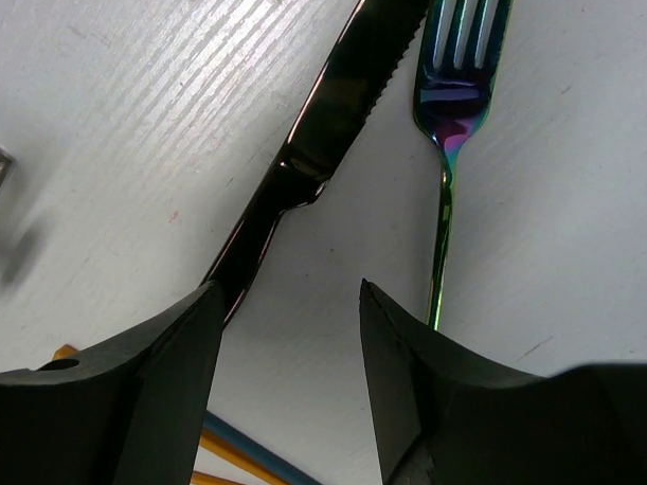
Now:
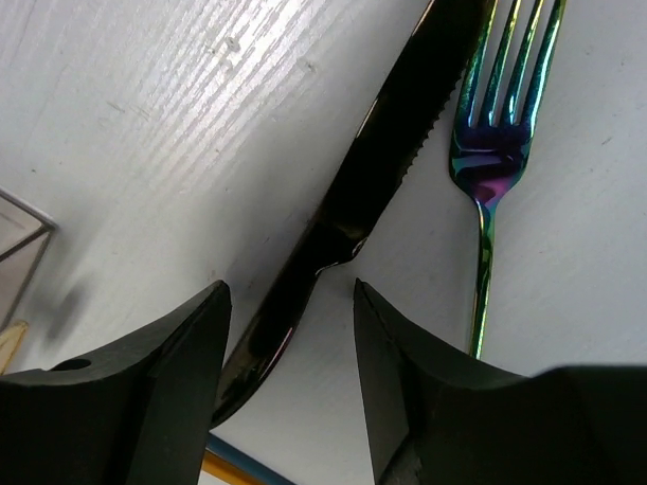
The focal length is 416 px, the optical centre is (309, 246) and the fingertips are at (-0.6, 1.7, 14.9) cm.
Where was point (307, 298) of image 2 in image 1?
[268, 242]
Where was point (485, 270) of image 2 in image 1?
[445, 229]
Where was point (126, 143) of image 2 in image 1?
[87, 72]
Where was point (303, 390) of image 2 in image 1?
[263, 342]
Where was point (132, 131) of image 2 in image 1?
[94, 59]
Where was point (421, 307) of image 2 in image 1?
[383, 259]
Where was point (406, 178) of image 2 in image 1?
[369, 118]
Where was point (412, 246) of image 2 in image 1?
[374, 192]
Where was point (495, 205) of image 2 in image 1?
[455, 154]
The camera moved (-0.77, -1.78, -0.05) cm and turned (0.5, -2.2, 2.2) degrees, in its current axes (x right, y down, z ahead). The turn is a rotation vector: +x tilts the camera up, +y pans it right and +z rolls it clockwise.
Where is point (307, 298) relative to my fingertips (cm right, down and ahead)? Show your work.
Same point in image 1: (268, 242)
Lens distortion: small
Corrected for the turn = (268, 242) rotated by (-0.5, 2.2, -2.2) degrees = (284, 247)
Parallax in y = 247 - 298 = -51 px
Pixels from centre = 247 - 246 = 1 px
Depth = (focal length * move down - pixels from centre * move ahead) / parallax = (416 * (-1.78) - 1 * (-0.05)) / (-51) = (-740.48 - (-0.05)) / (-51) = -740.43 / (-51) = 14.5 cm
Right of the camera = (x - centre x) * depth / focal length = (307 - 309) * 14.5 / 416 = -0.1 cm
Down from the camera = (y - centre y) * depth / focal length = (298 - 246) * 14.5 / 416 = 1.8 cm
Offset = (right, down, depth) - fingertips = (-0.1, 1.8, 14.5) - (-0.6, 1.7, 14.9) = (0.5, 0.1, -0.4) cm
Is that point where the fingertips would close? yes
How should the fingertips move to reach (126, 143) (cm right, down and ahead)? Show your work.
Same point in image 1: (87, 72)
Lens distortion: small
Corrected for the turn = (87, 72) rotated by (-0.5, 2.2, -2.2) degrees = (102, 88)
Parallax in y = 88 - 143 = -55 px
Pixels from centre = 88 - 246 = -158 px
Depth = (focal length * move down - pixels from centre * move ahead) / parallax = (416 * (-1.78) - (-158) * (-0.05)) / (-55) = (-740.48 - 7.9) / (-55) = -748.38 / (-55) = 13.6 cm
Right of the camera = (x - centre x) * depth / focal length = (126 - 309) * 13.6 / 416 = -6.0 cm
Down from the camera = (y - centre y) * depth / focal length = (143 - 246) * 13.6 / 416 = -3.4 cm
Offset = (right, down, depth) - fingertips = (-6.0, -3.4, 13.6) - (-0.6, 1.7, 14.9) = (-5.4, -5.1, -1.3) cm
Is that point where the fingertips would close? no
